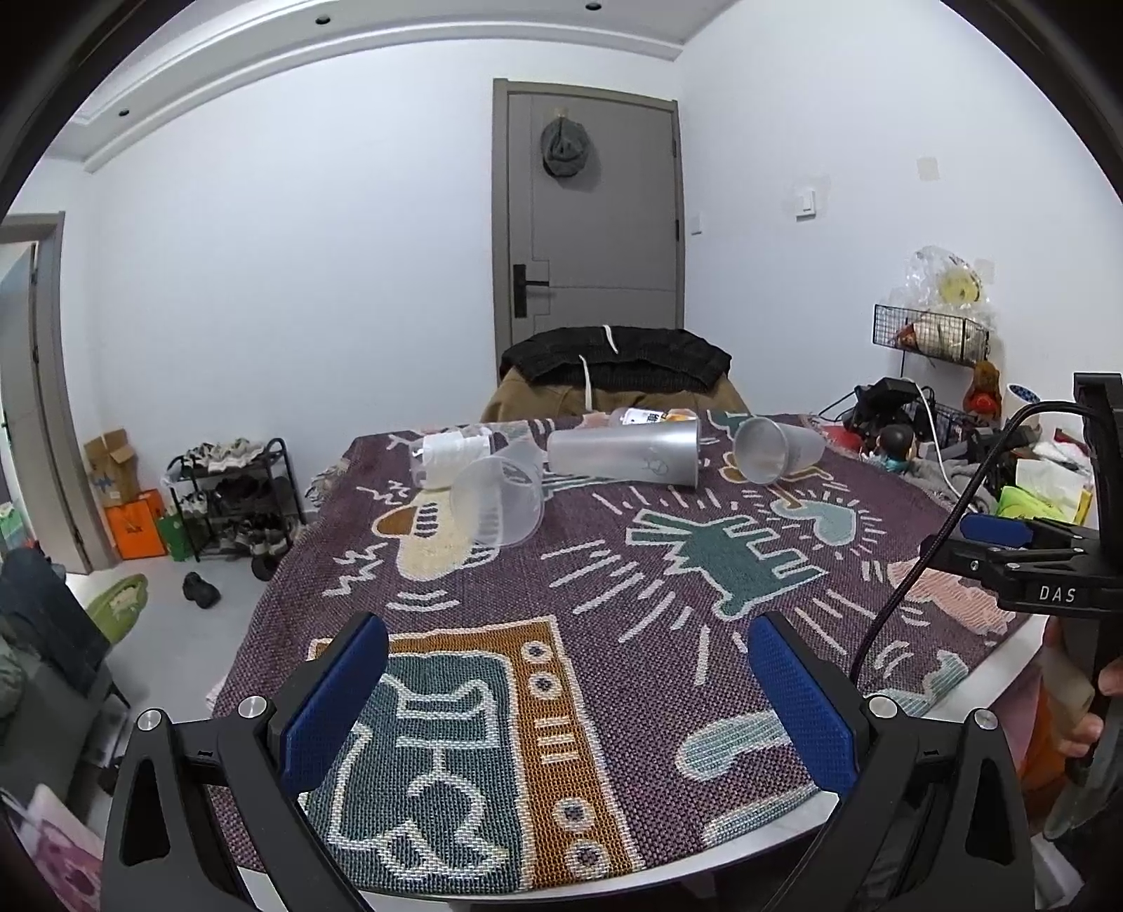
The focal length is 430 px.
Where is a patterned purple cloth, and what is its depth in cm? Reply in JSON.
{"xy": [567, 717], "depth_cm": 22.7}
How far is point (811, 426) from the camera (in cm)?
71.8
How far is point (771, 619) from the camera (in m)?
0.099
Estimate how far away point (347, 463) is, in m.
0.560
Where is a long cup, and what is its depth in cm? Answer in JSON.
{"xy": [660, 454], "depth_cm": 48.8}
